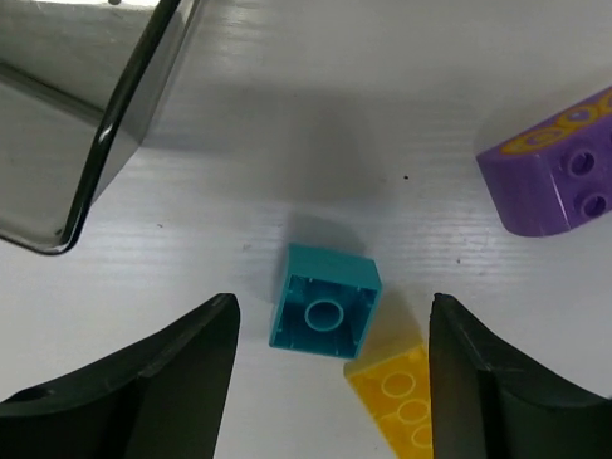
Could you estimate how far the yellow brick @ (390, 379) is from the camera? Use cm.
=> 18.2
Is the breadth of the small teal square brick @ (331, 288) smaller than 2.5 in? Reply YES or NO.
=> YES.
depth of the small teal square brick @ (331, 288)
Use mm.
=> 166
